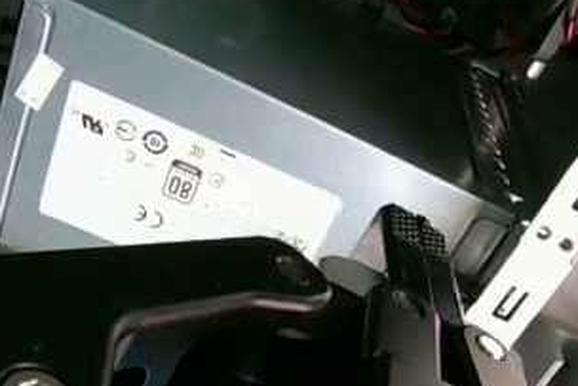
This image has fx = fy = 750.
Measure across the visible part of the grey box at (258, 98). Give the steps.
True size: about 14.7 cm
Endpoints: (8, 85), (463, 109)
Apparent size = sqrt((463 - 8)^2 + (109 - 85)^2) = 456 px
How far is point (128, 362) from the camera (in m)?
0.09
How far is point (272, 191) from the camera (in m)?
0.21
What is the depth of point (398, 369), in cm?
10.0
